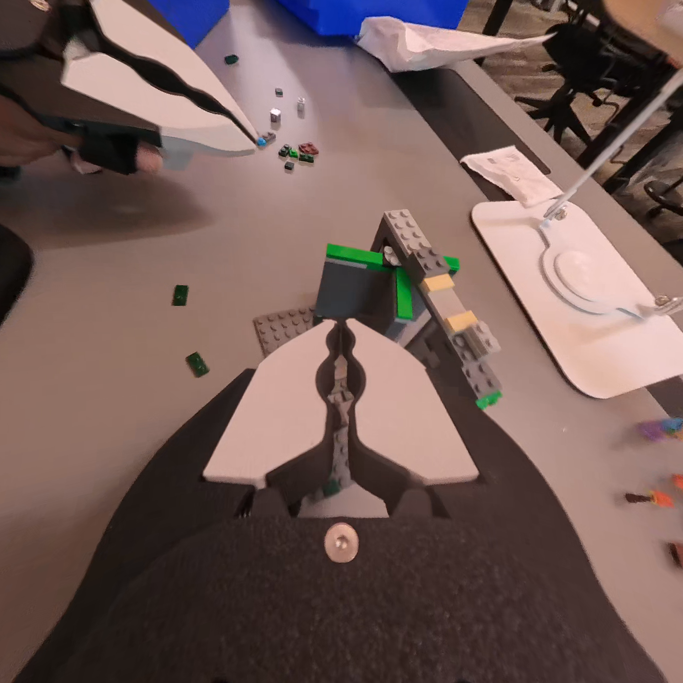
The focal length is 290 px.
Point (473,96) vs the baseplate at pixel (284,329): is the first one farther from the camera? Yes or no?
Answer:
yes
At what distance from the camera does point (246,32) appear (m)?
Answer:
0.396 m
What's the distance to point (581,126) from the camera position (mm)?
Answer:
1714 mm
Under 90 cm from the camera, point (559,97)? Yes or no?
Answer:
no
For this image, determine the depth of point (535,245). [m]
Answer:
0.304 m
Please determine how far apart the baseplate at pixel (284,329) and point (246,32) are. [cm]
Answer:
46.6 cm
